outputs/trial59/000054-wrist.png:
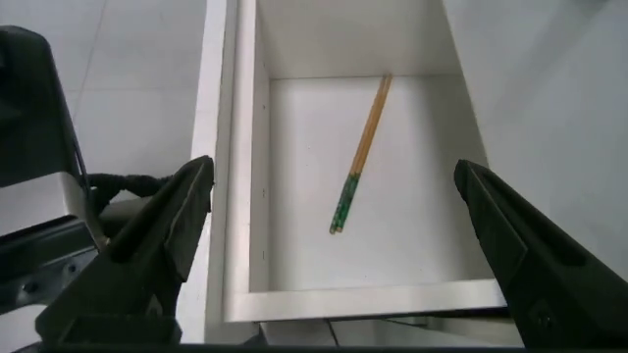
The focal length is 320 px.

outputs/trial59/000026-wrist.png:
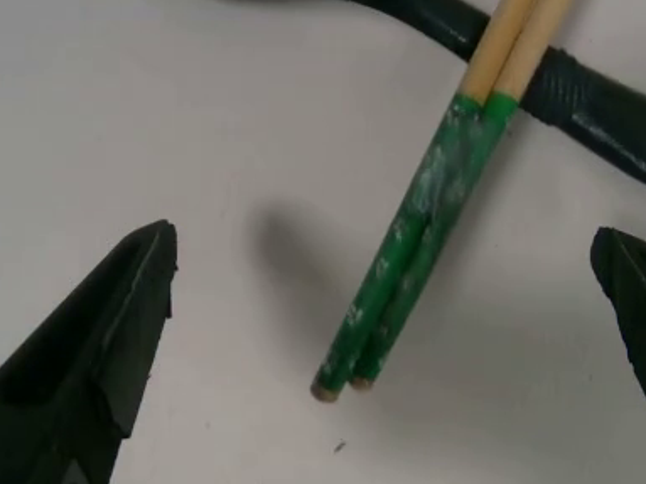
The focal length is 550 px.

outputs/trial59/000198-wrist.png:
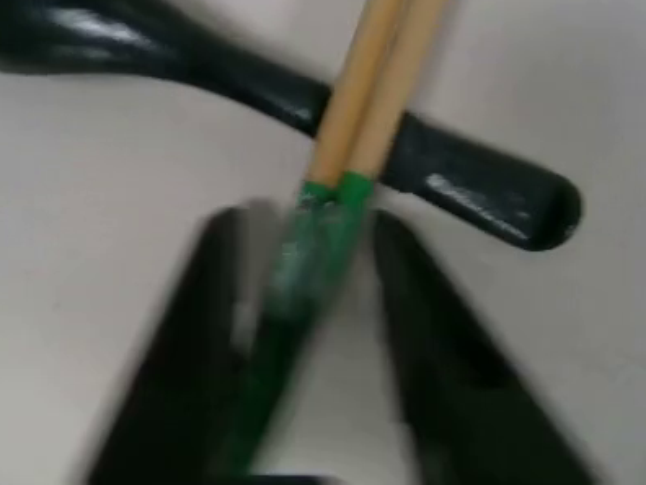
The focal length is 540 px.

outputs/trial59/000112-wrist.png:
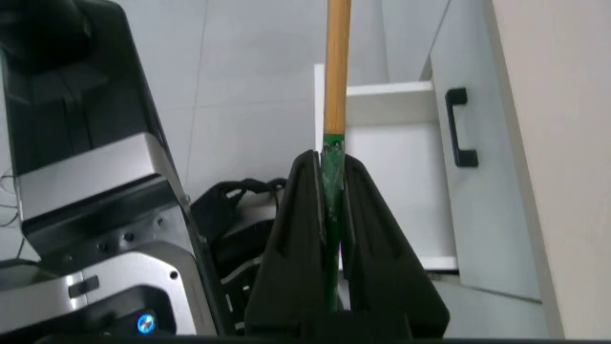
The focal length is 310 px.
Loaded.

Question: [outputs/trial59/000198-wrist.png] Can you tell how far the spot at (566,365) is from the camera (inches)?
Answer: I'd estimate 5.6 inches.

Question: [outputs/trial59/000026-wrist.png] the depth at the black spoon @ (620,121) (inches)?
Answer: 5.3 inches or so.

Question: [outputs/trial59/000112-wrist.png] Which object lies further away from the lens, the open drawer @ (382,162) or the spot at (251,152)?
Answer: Looks like the spot at (251,152).

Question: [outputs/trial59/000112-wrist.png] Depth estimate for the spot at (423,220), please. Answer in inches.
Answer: Its depth is about 23.8 inches.

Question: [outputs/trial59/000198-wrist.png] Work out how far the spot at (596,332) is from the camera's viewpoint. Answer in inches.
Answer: It's 5.6 inches away.

